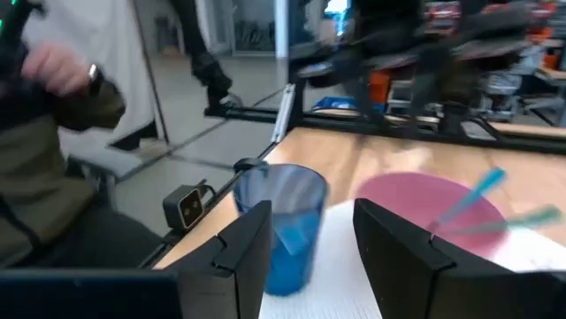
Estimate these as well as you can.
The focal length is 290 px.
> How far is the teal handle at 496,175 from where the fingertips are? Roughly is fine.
around 311 millimetres
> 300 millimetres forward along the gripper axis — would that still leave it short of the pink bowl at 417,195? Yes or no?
no
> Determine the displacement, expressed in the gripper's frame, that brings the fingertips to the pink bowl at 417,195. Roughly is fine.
right: 160 millimetres / down: 113 millimetres / forward: 231 millimetres
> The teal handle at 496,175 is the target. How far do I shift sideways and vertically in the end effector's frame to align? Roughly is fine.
right: 228 millimetres / down: 72 millimetres
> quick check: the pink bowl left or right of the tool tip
right
